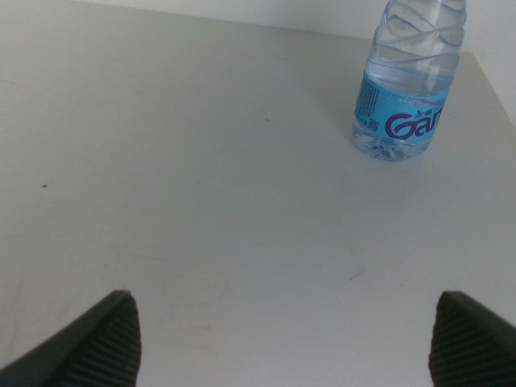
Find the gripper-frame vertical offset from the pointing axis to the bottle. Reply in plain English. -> Looks like 39 mm up.
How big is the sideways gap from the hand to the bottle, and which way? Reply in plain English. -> Just about 99 mm right.
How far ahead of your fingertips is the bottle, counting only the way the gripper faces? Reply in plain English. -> It's 259 mm.
